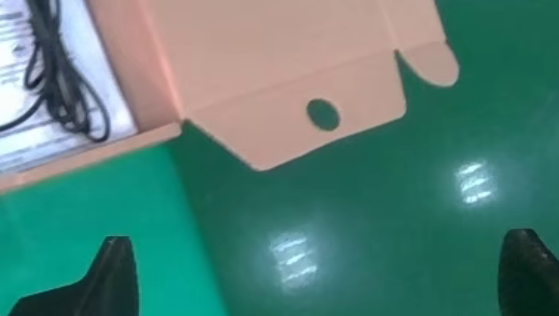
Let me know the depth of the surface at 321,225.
48.4 cm
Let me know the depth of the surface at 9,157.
35.2 cm
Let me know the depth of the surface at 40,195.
36.3 cm
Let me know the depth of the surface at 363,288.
49.7 cm
